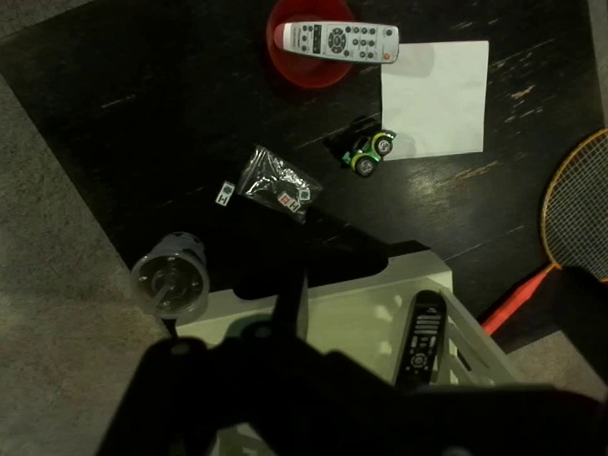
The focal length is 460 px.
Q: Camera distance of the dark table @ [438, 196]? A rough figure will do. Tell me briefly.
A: From the lens, the dark table @ [438, 196] is about 0.75 metres away.
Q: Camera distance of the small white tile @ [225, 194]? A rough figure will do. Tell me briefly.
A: From the lens, the small white tile @ [225, 194] is about 0.70 metres away.
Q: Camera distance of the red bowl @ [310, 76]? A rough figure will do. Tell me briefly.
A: From the lens, the red bowl @ [310, 76] is about 0.65 metres away.
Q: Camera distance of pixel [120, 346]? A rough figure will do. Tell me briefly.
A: From the lens, pixel [120, 346] is about 1.26 metres away.
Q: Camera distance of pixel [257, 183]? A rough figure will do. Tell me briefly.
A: From the lens, pixel [257, 183] is about 0.70 metres away.
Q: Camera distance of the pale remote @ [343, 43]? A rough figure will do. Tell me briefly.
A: From the lens, the pale remote @ [343, 43] is about 0.60 metres away.
